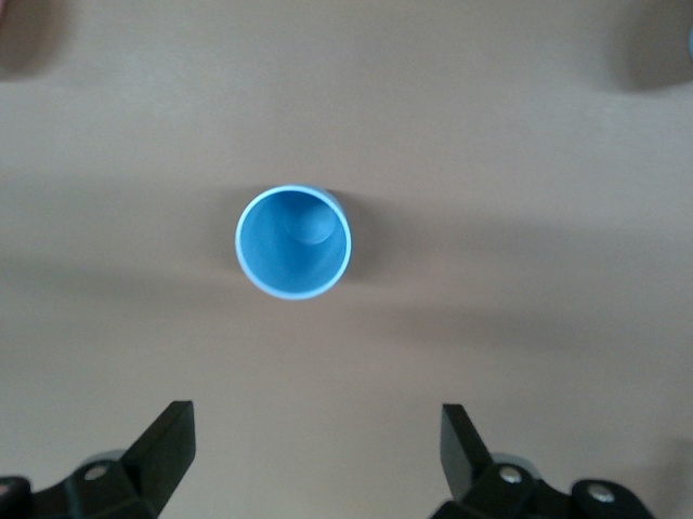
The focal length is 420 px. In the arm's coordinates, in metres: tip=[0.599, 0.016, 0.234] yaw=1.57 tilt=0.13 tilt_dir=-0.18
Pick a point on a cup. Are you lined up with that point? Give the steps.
Cup: at (292, 231)
Spot straight below the gripper: (340, 263)
Gap right in the picture ≈ -0.043 m
Gap up in the picture ≈ 0.031 m
Picture right, in the arm's axes = (cos(yaw), sin(yaw)) = (cos(1.57), sin(1.57)) = (0.001, 1.000)
Picture up, in the arm's axes = (-sin(yaw), cos(yaw)) = (-1.000, 0.001)
Move = gap right × picture right + gap up × picture up = -0.043 × (0.001, 1.000) + 0.031 × (-1.000, 0.001) = (-0.031, -0.043) m
New position = tip + move = (0.599, 0.016) + (-0.031, -0.043) = (0.568, -0.027) m
Length of the move = √((-0.031)² + (-0.043)²) = 0.053 m
Lined up (within 0.02 m)? 0.053 ≥ 0.02, so no
